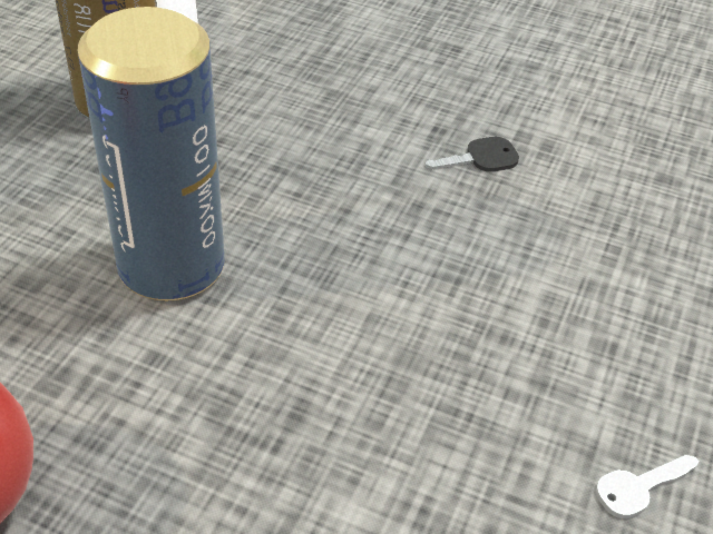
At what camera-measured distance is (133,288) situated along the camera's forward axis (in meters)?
0.474

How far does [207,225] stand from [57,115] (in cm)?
17.7

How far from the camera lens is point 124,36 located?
0.398 m

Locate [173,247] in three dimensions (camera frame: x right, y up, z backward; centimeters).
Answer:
(-8.4, 0.9, -44.9)

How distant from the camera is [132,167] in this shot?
0.415 metres

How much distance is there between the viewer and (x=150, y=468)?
412mm

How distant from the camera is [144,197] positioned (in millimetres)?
426

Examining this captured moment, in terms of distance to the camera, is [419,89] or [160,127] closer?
[160,127]

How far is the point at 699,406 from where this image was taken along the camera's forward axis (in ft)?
1.473

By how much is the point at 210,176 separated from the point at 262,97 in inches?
6.77

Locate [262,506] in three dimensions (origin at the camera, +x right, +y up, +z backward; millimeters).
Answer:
(-38, -98, -402)

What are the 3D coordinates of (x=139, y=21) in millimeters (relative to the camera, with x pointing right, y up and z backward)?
(-89, 101, -406)

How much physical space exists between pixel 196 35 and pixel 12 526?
0.211 m

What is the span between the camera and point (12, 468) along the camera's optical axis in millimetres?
362

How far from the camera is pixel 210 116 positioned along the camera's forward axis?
41.9 cm

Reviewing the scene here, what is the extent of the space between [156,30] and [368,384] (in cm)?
18.0

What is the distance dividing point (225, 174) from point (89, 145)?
82mm

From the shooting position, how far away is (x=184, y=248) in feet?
1.483

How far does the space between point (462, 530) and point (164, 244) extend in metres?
0.181
